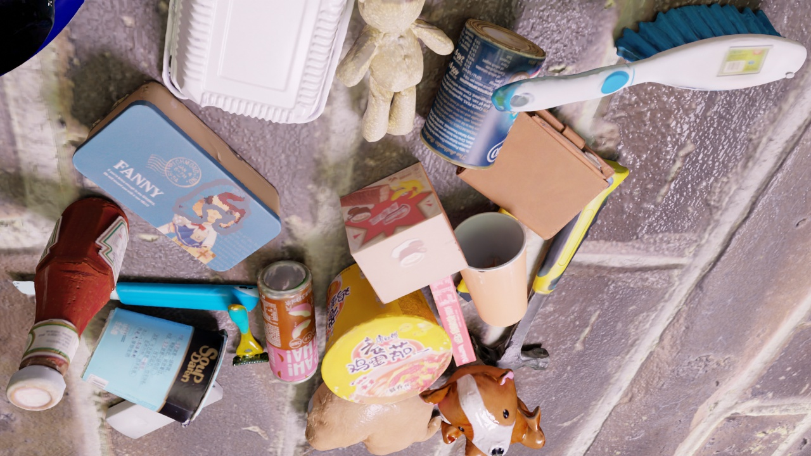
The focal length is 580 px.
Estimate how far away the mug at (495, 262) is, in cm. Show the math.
Edges: (488, 212), (502, 327)
Actual span across the line of sight ≈ 12.7 cm
Span in the image = √((502 - 488)² + (327 - 212)²) = 116 px
Depth = focal length × actual span / span in the image = 580 × 12.7 / 116 = 63.5 cm
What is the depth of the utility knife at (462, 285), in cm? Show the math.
Edges: (508, 211), (460, 297)
Actual span across the line of sight ≈ 11.3 cm
Span in the image = √((508 - 460)² + (297 - 211)²) = 98 px
Depth = focal length × actual span / span in the image = 580 × 11.3 / 98 = 66.9 cm
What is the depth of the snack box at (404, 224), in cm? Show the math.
Edges: (375, 181), (424, 287)
Actual span across the line of sight ≈ 11.6 cm
Span in the image = √((424 - 375)² + (287 - 181)²) = 117 px
Depth = focal length × actual span / span in the image = 580 × 11.6 / 117 = 57.5 cm
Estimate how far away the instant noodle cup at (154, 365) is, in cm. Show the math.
Edges: (100, 334), (214, 380)
Actual span across the line of sight ≈ 13.1 cm
Span in the image = √((214 - 100)² + (380 - 334)²) = 123 px
Depth = focal length × actual span / span in the image = 580 × 13.1 / 123 = 61.8 cm
